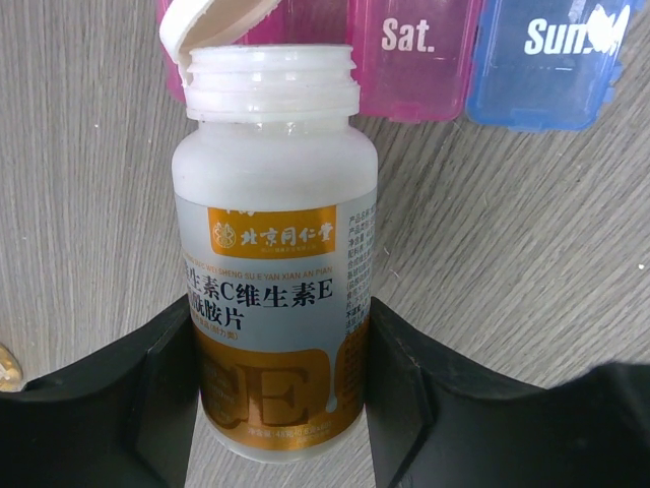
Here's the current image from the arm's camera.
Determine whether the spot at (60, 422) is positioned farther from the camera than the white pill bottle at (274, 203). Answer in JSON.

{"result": false}

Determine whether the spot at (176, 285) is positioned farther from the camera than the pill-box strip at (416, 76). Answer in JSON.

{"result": true}

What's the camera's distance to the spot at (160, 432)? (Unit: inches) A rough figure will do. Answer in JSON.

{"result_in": 4}

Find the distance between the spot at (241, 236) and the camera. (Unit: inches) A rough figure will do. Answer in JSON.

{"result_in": 4}

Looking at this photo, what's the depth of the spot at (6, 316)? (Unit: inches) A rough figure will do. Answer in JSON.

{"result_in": 11}

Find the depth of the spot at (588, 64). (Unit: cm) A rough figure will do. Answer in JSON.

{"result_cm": 10}

